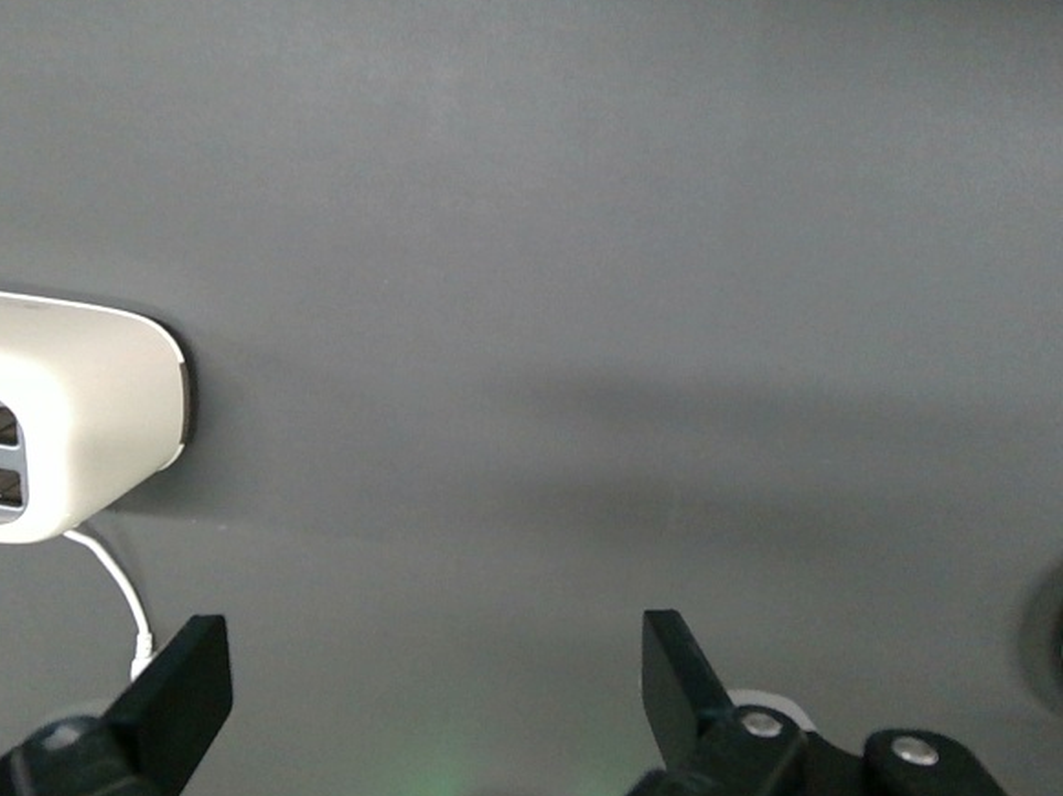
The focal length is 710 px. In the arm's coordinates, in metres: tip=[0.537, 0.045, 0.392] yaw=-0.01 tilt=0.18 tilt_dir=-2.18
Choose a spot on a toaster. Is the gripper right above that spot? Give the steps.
Toaster: at (41, 410)
Going straight down, the gripper lands at: (522, 348)
Offset right in the image ~ -0.281 m
Offset up in the image ~ -0.007 m
Image right, in the arm's axes = (cos(yaw), sin(yaw)) = (cos(-0.01), sin(-0.01)) = (1.000, -0.010)
Image up, in the arm's axes = (-sin(yaw), cos(yaw)) = (0.010, 1.000)
Move = offset right * image right + offset up * image up = -0.281 * (1.000, -0.010) + (-0.007) * (0.010, 1.000) = (-0.281, -0.004) m
Goal = tip + move = (0.537, 0.045) + (-0.281, -0.004) = (0.256, 0.041) m
Distance to move = sqrt((-0.281)**2 + (-0.004)**2) = 0.281 m
Lined up (within 0.02 m)? 0.281 >= 0.02, so no
